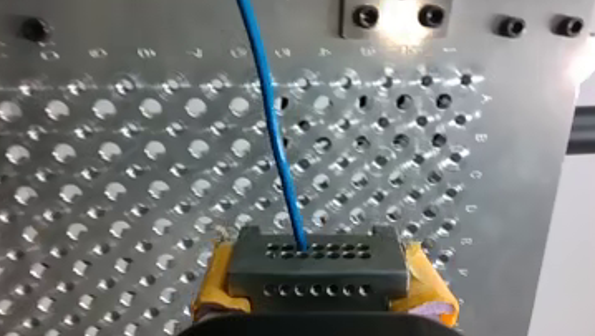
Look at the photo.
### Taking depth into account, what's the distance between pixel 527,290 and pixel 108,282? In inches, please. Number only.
9.3

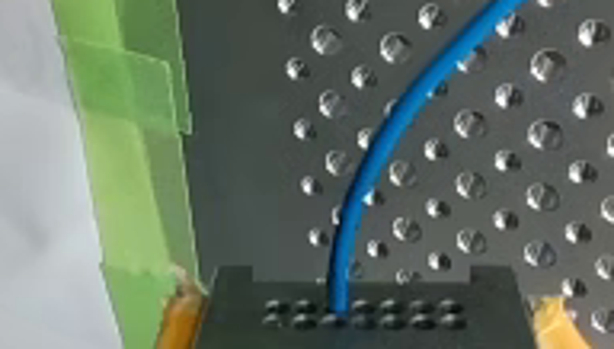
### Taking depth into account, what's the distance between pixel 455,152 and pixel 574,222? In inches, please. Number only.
1.5

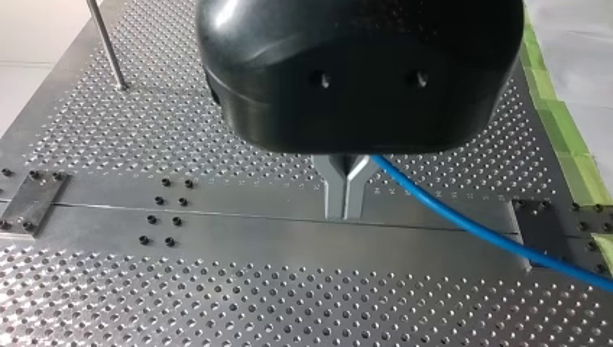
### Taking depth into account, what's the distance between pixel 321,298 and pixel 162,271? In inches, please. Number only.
7.1

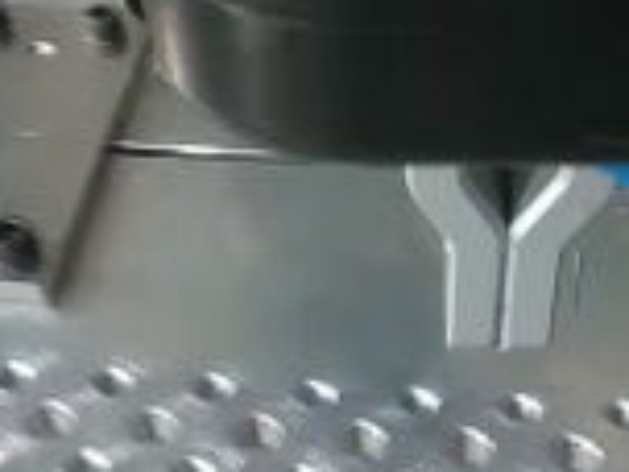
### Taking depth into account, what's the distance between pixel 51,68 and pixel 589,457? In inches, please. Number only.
6.6

